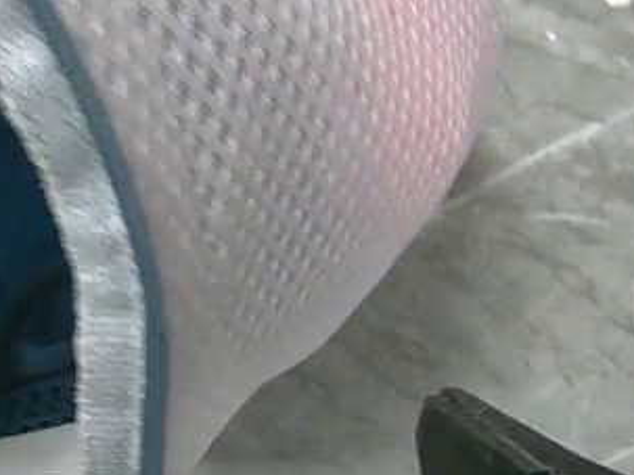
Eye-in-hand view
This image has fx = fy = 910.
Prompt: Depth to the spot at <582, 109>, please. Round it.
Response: 24 cm.

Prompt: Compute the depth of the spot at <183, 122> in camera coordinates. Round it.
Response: 10 cm.

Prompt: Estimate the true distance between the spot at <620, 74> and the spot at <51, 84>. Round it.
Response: 18 cm.

